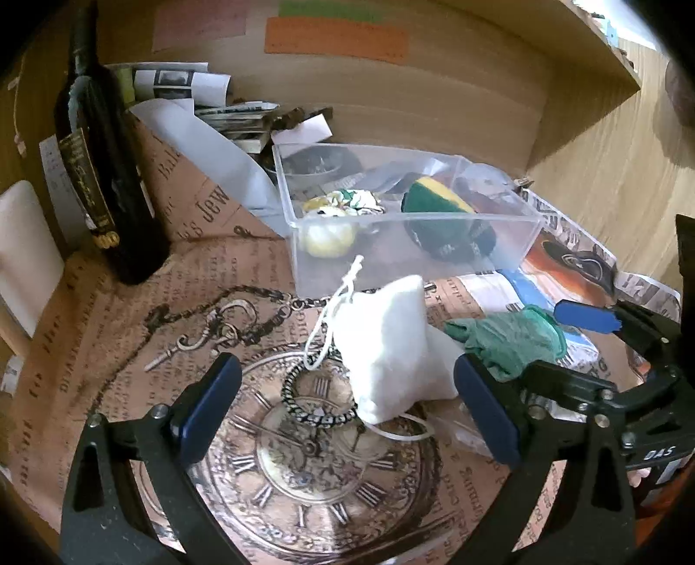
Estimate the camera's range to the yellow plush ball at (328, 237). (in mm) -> Around 163 millimetres.
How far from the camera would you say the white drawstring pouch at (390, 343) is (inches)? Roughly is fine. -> It's about 4 inches away.
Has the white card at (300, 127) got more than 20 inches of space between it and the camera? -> No
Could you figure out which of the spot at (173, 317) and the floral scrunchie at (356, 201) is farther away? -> The floral scrunchie at (356, 201) sits farther back.
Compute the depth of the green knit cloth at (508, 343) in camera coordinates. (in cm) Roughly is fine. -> The green knit cloth at (508, 343) sits about 14 centimetres away.
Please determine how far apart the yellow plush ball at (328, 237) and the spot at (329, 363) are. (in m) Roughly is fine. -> Best guess: 0.08 metres.
